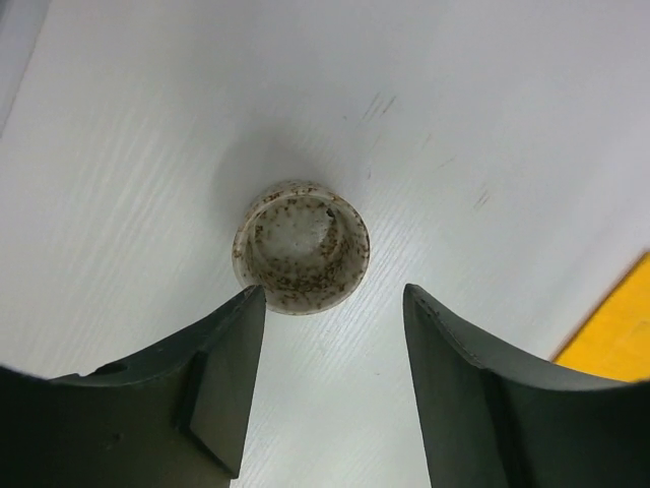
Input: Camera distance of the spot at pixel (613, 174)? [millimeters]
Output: 264
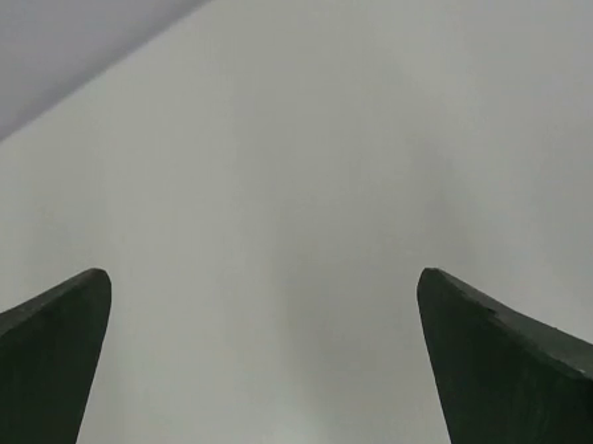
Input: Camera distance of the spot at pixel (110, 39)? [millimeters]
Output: 506
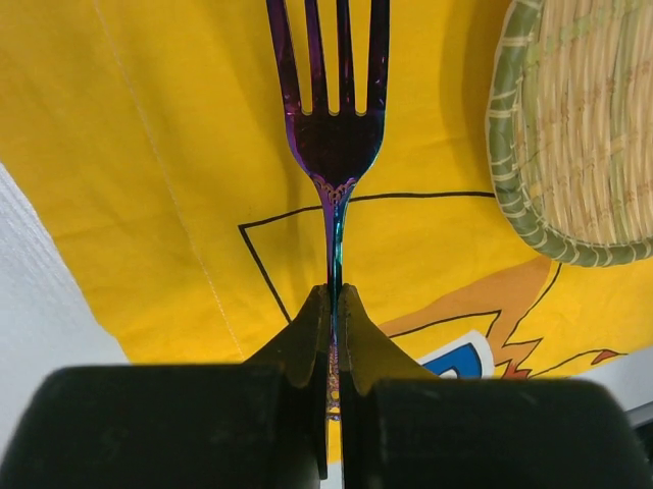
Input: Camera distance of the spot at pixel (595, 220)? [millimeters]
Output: 176
